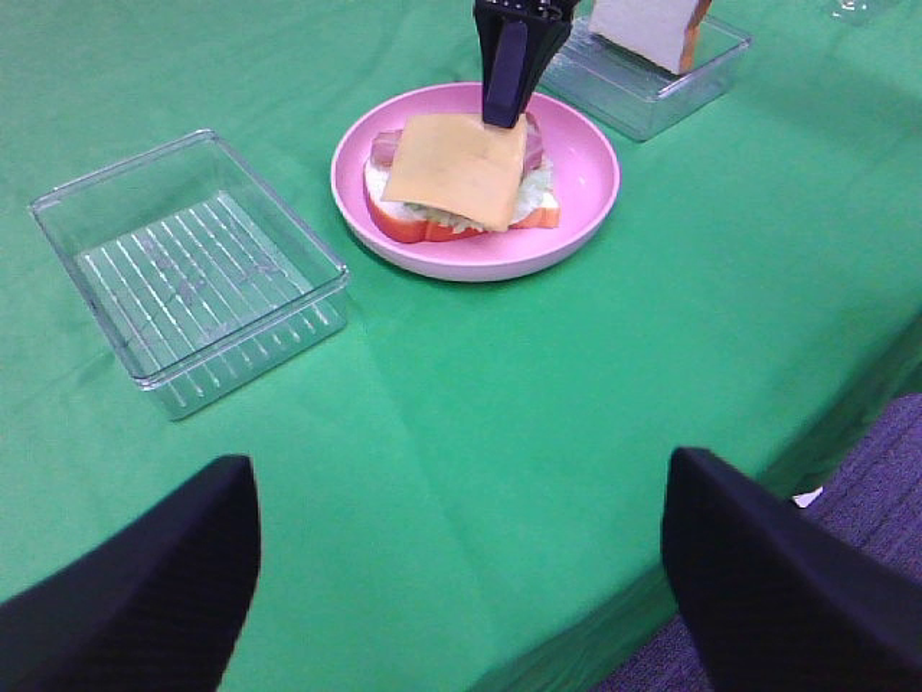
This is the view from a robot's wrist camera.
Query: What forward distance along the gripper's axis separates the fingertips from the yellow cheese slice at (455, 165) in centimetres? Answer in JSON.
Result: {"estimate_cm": 39.5}
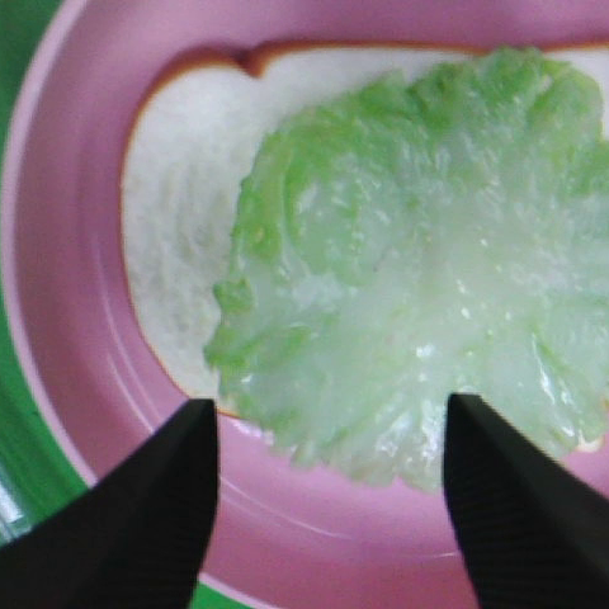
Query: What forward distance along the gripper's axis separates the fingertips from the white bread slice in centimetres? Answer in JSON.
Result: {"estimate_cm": 4.5}
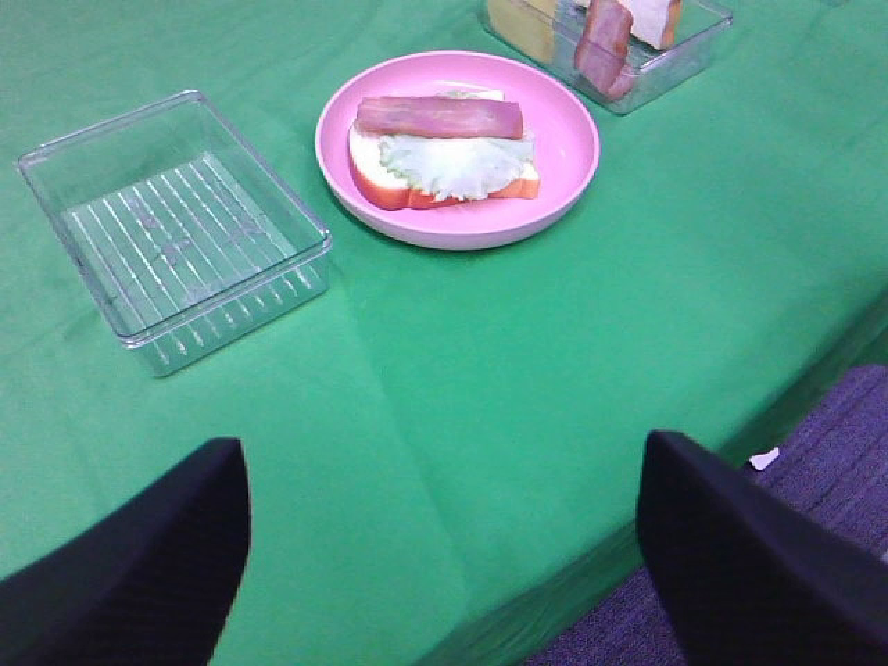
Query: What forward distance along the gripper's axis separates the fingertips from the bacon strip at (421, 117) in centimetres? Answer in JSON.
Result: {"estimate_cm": 43.7}
